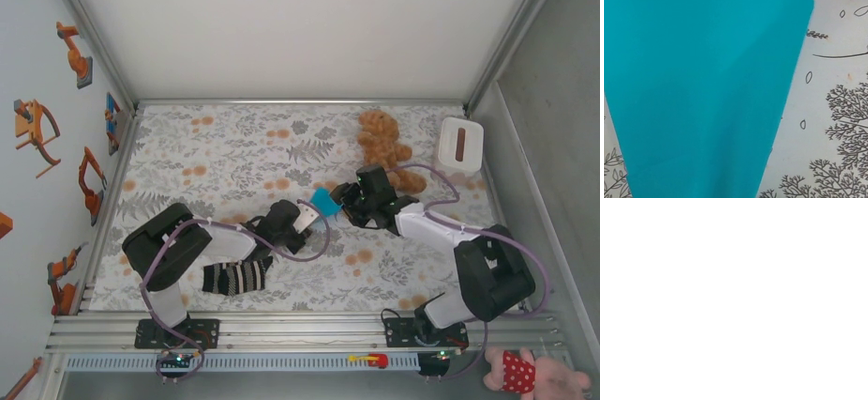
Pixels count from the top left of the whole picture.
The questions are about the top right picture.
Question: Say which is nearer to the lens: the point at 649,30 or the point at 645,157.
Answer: point at 645,157

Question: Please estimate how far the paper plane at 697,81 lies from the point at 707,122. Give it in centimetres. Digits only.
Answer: 1.9

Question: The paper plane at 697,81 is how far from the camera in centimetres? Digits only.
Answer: 11.5

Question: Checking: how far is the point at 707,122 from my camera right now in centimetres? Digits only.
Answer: 10.8

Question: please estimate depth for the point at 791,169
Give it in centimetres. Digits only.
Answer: 10.1

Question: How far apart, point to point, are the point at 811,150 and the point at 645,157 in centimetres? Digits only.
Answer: 6.5

